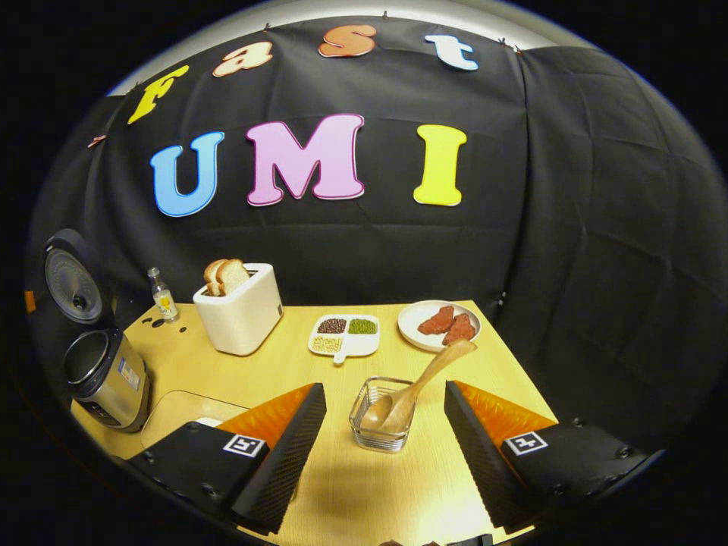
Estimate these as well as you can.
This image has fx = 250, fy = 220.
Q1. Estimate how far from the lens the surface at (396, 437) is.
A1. I'd say 22.0 cm.

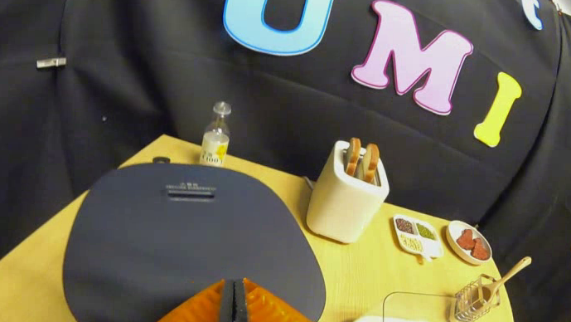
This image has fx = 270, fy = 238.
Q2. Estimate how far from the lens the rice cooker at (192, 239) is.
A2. I'd say 18.9 cm.

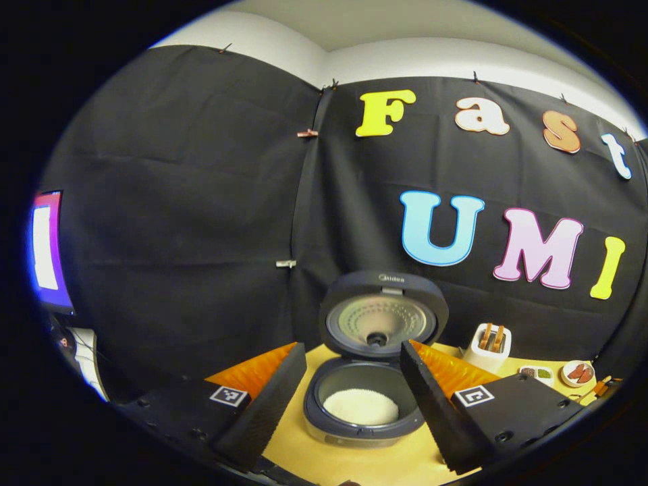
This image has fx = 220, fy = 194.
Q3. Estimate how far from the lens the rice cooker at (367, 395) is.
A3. I'd say 37.4 cm.

